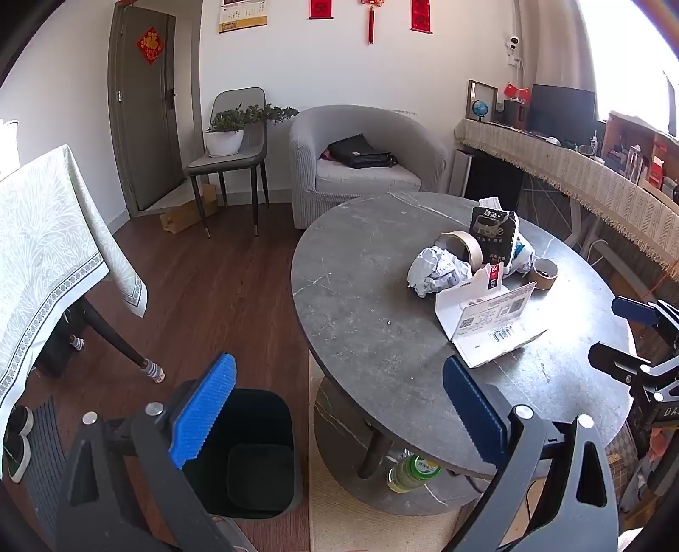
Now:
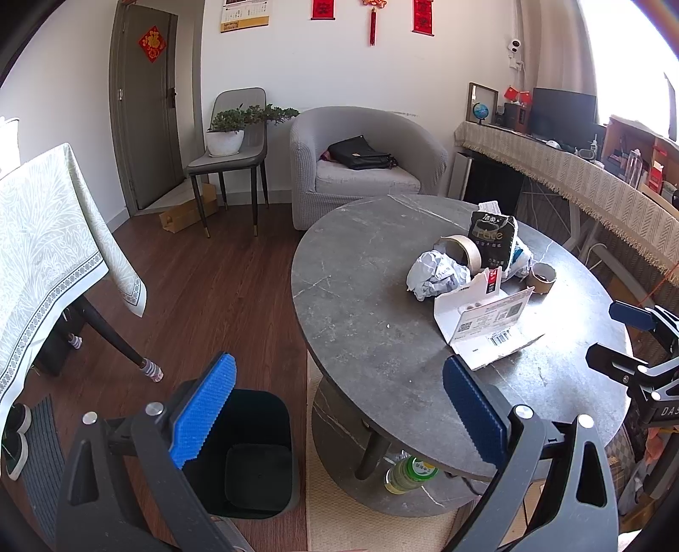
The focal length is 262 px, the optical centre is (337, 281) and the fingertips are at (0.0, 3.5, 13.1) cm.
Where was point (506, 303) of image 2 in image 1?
[508, 299]
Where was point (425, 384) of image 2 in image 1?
[426, 381]
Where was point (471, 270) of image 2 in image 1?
[472, 265]
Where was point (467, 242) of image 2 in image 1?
[468, 238]
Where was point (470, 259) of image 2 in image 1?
[472, 255]
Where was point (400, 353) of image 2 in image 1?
[402, 350]
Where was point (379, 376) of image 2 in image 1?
[380, 373]
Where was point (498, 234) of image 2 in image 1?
[499, 229]
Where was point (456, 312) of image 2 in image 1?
[458, 308]
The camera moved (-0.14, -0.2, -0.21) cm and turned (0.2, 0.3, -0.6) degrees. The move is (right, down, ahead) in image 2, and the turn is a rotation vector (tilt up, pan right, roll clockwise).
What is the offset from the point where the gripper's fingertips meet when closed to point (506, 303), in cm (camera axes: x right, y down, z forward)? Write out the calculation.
In image 1: (508, 299)
Lens distortion: too large to triangulate
Depth ≈ 16.8 cm
Right of the camera ≈ 12.9 cm
Down from the camera ≈ 1.7 cm
From the fingertips = (right, down, depth) - fingertips = (12.9, 1.7, 16.8) - (0.0, 3.5, 13.1) = (12.9, -1.8, 3.7) cm
Is that point where the fingertips would close? no
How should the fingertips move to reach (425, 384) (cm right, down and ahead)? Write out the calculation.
In image 1: (426, 381)
Lens distortion: small
Without the rotation = (426, 381) rotated by (-0.2, -0.3, 0.6) degrees = (424, 383)
Parallax in x = 424 - 425 = -1 px, too small to triangulate
Depth ≈ 16.5 cm
Right of the camera ≈ 6.1 cm
Down from the camera ≈ 7.2 cm
From the fingertips = (right, down, depth) - fingertips = (6.1, 7.2, 16.5) - (0.0, 3.5, 13.1) = (6.1, 3.7, 3.4) cm
Is that point where the fingertips would close? no
